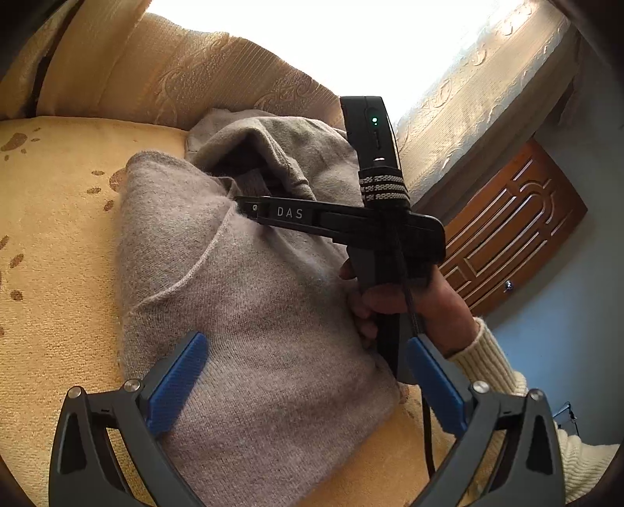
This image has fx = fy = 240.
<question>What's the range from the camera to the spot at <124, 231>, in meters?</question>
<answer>0.11 metres</answer>
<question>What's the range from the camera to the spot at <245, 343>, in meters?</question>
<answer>0.12 metres</answer>
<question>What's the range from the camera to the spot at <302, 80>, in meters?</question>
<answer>0.31 metres</answer>
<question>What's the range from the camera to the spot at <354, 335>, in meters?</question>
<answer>0.17 metres</answer>
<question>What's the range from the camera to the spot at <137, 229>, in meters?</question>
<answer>0.11 metres</answer>
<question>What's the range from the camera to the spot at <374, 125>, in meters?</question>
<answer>0.12 metres</answer>
